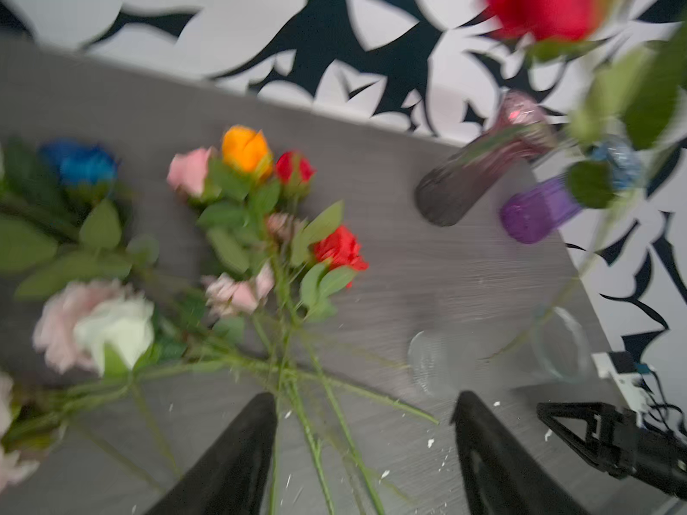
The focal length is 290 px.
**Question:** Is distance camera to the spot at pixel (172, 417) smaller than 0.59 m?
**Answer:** Yes.

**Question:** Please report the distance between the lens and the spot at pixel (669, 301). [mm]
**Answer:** 556

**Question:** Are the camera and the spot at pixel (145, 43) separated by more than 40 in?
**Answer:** No.

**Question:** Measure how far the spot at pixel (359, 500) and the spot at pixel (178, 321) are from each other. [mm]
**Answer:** 267

